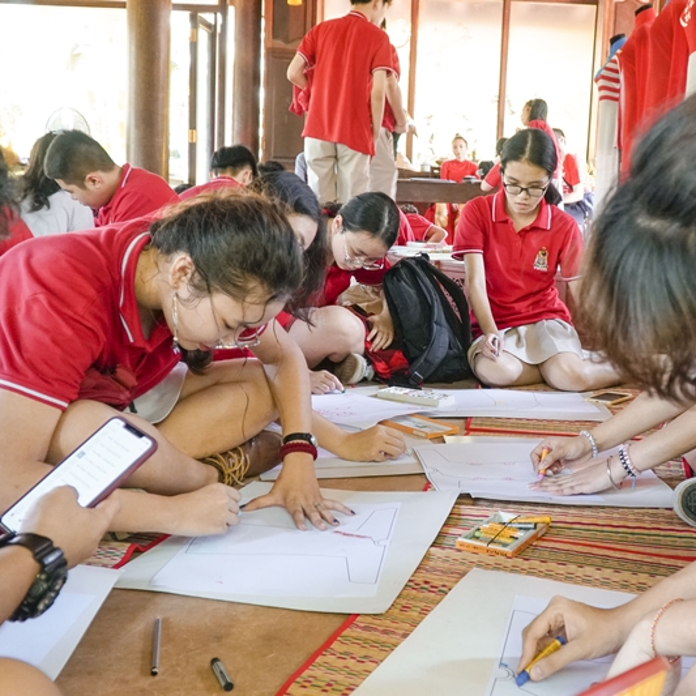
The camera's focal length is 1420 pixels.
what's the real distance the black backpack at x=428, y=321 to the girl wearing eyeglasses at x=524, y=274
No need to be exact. About 0.4 metres.
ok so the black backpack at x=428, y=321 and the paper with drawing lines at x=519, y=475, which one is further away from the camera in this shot The black backpack.
